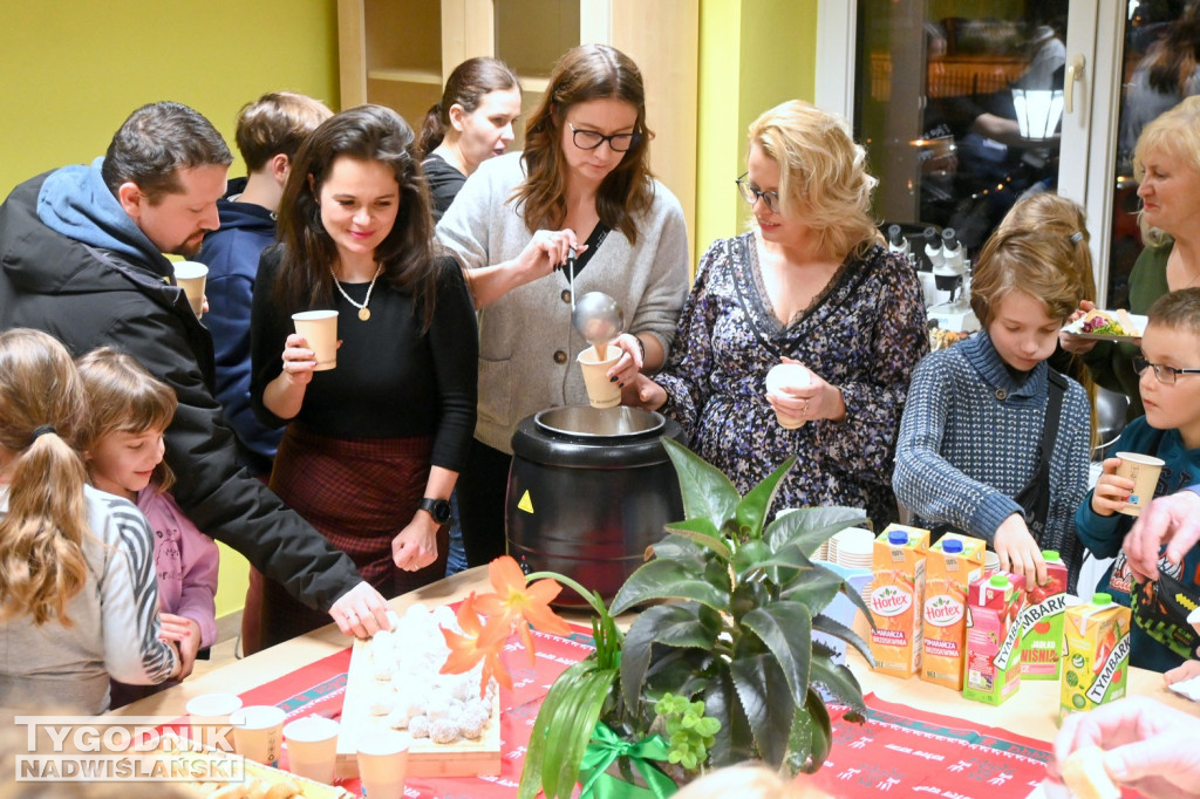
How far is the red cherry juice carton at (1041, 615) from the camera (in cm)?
158.8
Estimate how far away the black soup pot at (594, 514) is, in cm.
174.6
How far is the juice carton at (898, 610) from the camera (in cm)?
158.4
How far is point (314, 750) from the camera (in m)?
1.325
